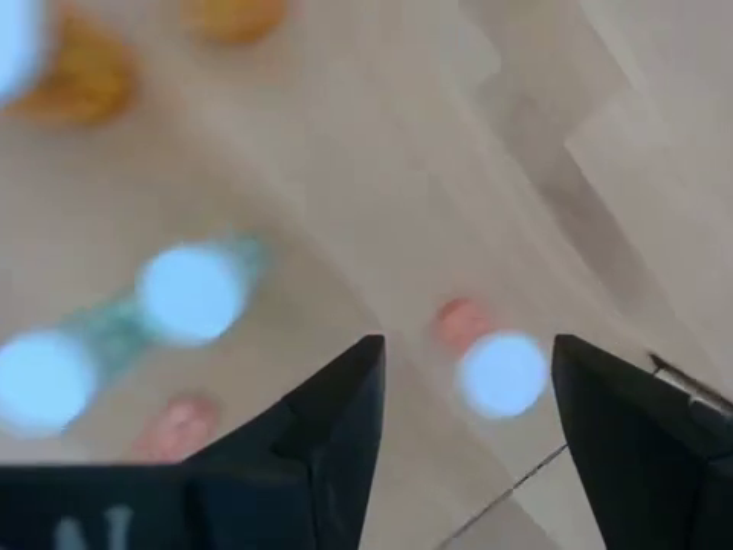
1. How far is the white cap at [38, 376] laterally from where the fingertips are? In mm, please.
114 mm left
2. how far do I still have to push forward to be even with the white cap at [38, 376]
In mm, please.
approximately 17 mm
